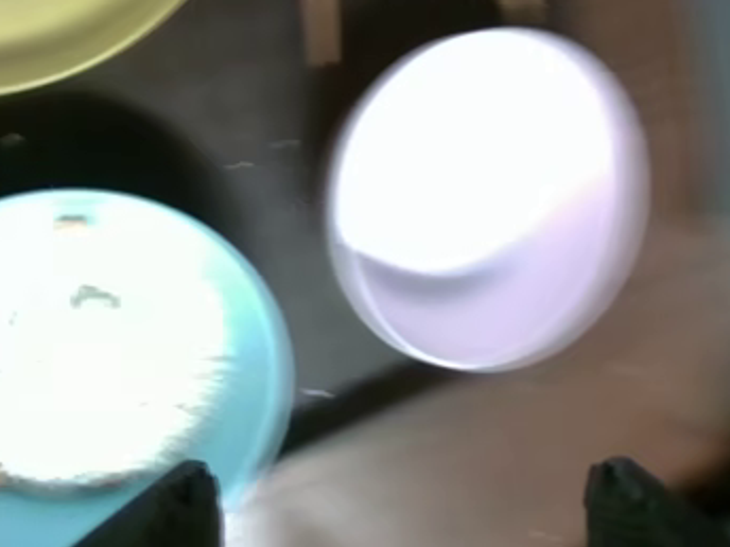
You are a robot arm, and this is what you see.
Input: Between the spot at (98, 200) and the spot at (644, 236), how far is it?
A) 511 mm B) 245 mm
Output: B)
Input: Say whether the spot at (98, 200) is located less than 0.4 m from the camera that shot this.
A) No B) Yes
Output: B)
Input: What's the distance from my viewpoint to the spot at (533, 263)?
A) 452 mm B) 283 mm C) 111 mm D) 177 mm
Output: B)
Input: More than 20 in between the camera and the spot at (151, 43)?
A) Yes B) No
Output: B)
